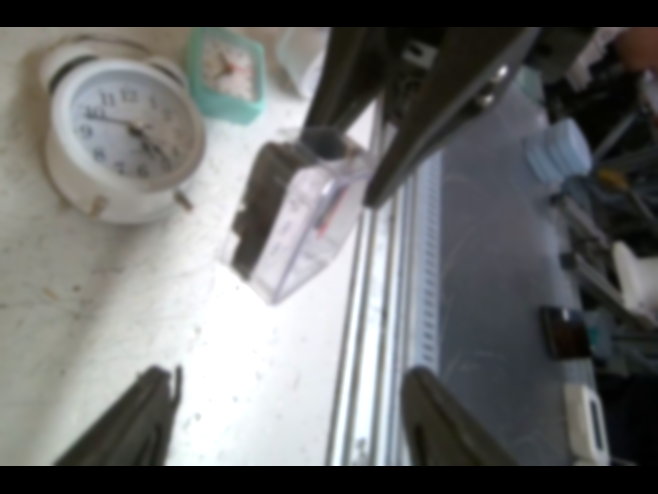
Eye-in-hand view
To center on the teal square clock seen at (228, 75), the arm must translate left.
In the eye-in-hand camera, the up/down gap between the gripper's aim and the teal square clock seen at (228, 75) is 6.2 centimetres up.
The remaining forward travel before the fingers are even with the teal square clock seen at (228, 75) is 20.4 centimetres.
